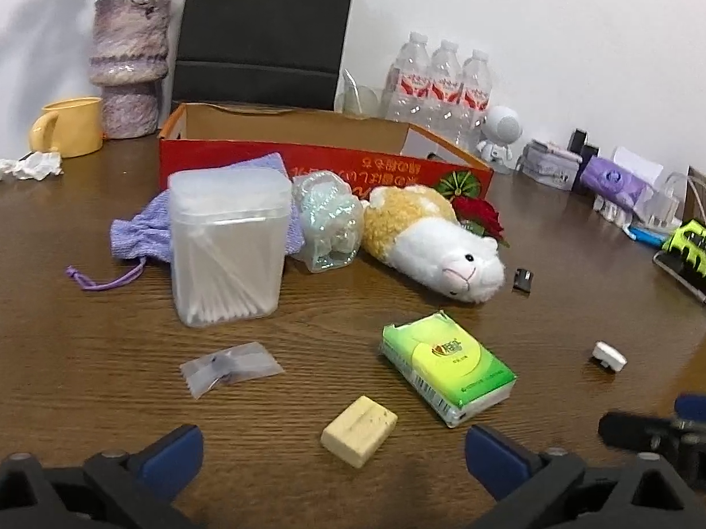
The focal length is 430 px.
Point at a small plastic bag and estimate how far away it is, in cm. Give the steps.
Location: (237, 364)
Edges: (186, 381), (270, 355)
Size in the image = sqrt((270 - 186)^2 + (381 - 355)^2) = 88 px
Physical size ≈ 4.6 cm
Distance from the camera = focal length * physical size / size in the image = 430 * 4.6 / 88 = 22.5 cm
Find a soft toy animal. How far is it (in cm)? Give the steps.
Location: (412, 229)
Edges: (363, 201), (504, 278)
Size in the image = sqrt((504 - 363)^2 + (278 - 201)^2) = 161 px
Physical size ≈ 12.0 cm
Distance from the camera = focal length * physical size / size in the image = 430 * 12.0 / 161 = 32.0 cm
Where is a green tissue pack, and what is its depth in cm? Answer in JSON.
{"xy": [453, 372], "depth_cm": 21.3}
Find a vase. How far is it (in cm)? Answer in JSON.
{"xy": [128, 63], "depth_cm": 50.0}
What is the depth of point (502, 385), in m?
0.21
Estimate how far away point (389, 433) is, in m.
0.19
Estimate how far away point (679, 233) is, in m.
0.52
